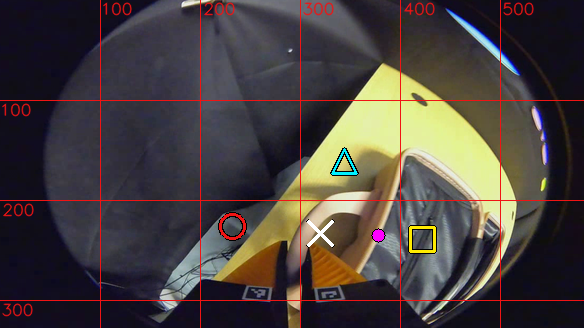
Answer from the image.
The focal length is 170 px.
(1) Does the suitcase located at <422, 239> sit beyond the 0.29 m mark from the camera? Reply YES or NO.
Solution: NO.
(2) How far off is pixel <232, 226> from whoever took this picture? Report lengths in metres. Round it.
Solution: ~0.74 m.
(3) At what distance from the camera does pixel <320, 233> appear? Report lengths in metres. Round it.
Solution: ~0.17 m.
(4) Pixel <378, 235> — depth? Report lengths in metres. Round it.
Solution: ~0.12 m.
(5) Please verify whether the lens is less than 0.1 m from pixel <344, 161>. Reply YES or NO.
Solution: NO.
